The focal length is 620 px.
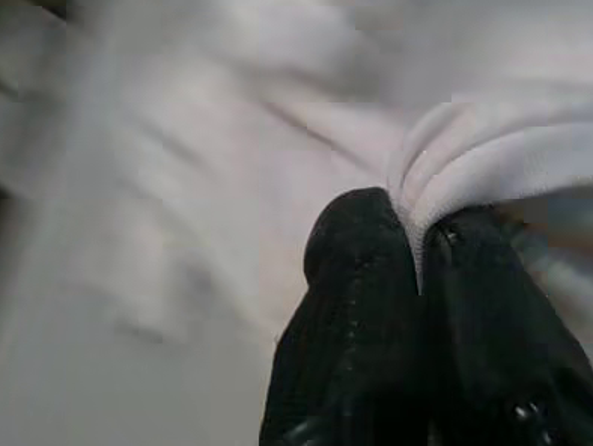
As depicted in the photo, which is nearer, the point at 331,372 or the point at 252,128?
the point at 331,372

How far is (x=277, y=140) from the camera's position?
0.283 m

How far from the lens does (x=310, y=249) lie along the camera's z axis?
0.261 feet

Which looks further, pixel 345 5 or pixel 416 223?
pixel 345 5

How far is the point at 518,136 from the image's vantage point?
0.077m

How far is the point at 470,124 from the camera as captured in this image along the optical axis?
78 millimetres

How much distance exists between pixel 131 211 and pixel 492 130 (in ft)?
1.116

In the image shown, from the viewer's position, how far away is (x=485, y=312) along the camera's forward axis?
0.063 metres

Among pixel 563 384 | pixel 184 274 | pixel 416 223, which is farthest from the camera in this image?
pixel 184 274

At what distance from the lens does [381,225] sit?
77 millimetres

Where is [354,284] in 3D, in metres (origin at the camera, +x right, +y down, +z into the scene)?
(0.007, 0.007, 0.068)

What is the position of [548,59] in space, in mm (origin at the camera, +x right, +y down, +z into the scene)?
(92, -59, 209)

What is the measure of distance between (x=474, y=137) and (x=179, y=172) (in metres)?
0.283

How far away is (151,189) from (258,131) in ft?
0.343

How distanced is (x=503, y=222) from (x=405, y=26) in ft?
0.681

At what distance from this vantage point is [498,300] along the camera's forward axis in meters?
0.064

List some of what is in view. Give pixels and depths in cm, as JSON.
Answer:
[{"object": "white cloth", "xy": [583, 145], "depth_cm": 7.8}]

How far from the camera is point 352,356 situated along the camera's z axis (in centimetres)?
6.0
